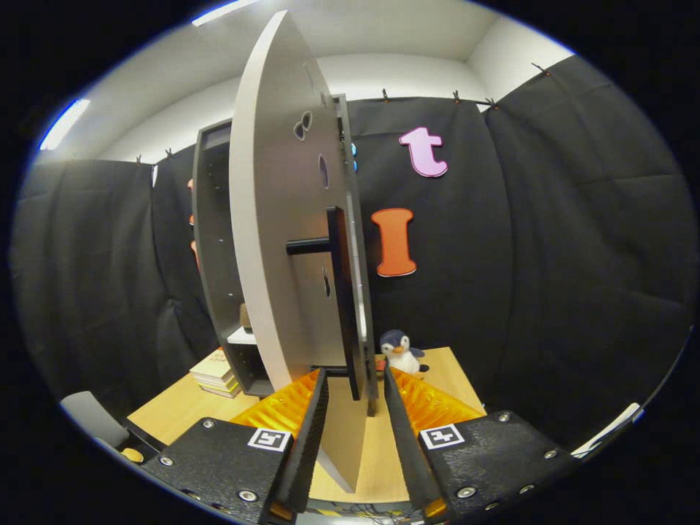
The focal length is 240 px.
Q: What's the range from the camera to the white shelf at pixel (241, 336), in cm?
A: 51.3 cm from the camera.
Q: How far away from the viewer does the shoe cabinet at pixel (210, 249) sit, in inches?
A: That's 20.2 in.
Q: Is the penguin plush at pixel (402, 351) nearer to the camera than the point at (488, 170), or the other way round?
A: The penguin plush at pixel (402, 351), I think.
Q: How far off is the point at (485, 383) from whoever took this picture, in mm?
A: The point at (485, 383) sits about 801 mm away.
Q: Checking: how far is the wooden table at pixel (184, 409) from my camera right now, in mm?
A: Looks like 471 mm.
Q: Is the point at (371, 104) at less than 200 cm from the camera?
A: yes
